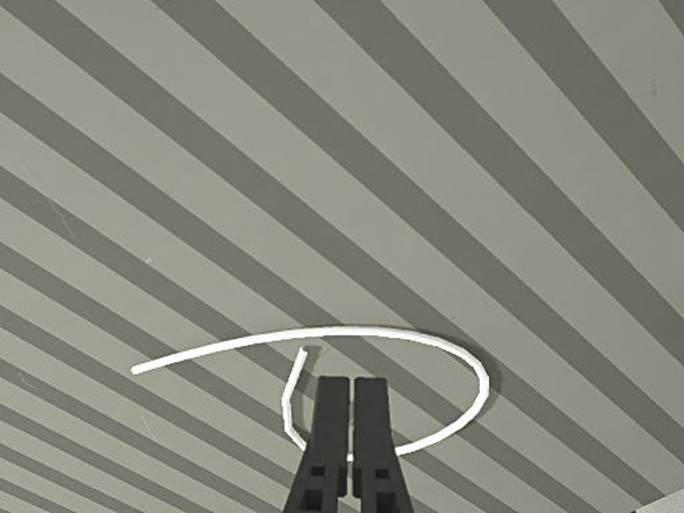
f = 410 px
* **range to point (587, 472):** 9.4 inches
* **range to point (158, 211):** 6.9 inches
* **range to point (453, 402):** 8.6 inches
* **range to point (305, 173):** 6.5 inches
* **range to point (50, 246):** 7.4 inches
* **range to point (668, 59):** 5.5 inches
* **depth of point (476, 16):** 5.4 inches
